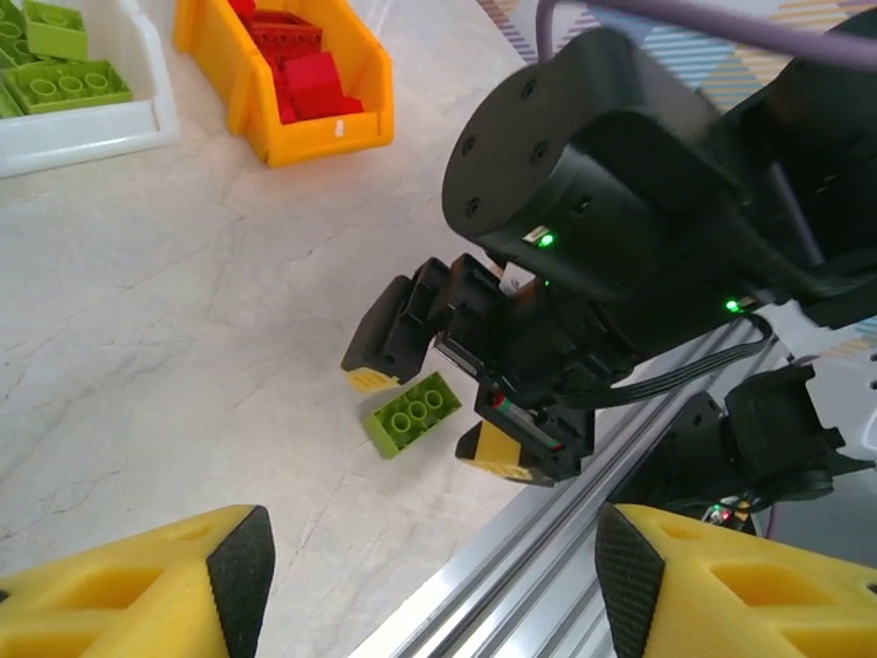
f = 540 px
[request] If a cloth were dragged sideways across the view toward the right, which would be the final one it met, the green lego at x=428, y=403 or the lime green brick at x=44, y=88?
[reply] the green lego
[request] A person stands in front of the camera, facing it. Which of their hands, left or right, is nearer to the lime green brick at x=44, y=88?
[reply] right
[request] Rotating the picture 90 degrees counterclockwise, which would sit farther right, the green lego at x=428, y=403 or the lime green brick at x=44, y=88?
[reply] the green lego
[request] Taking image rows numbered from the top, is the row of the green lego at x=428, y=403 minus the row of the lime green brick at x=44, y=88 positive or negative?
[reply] positive
